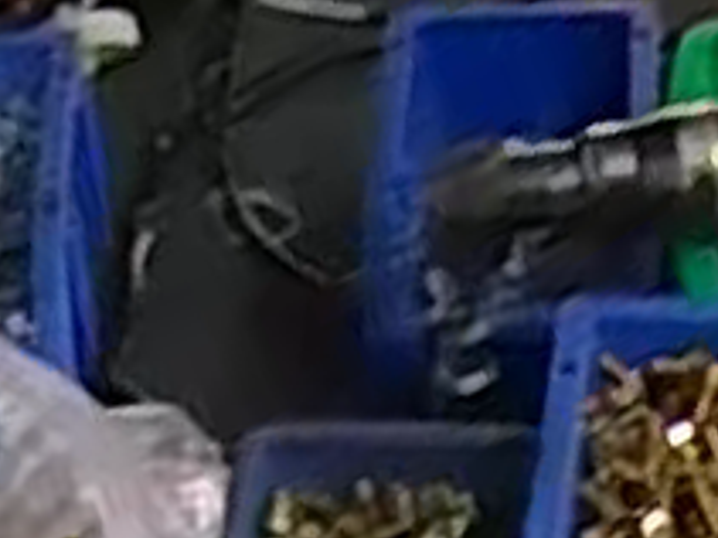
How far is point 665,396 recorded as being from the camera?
661mm

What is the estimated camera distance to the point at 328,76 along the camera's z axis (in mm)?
968

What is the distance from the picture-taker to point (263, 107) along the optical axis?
0.955m

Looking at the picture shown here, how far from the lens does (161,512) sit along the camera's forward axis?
1.980ft

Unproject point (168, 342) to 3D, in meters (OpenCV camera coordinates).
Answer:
(-0.072, 0.028, 0.871)

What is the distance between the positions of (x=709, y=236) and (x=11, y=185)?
0.276m

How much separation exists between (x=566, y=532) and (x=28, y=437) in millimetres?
154

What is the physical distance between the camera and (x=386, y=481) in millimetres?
690

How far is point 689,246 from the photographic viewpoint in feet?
2.341

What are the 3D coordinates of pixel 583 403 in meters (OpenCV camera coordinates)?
(0.066, 0.040, 0.665)

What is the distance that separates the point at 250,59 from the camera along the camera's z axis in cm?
95.1

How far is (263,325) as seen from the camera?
87.1 centimetres

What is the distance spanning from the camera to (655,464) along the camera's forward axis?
0.636 m

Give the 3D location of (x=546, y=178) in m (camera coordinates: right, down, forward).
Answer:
(0.057, -0.027, 0.689)

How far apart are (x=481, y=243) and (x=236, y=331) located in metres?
0.191
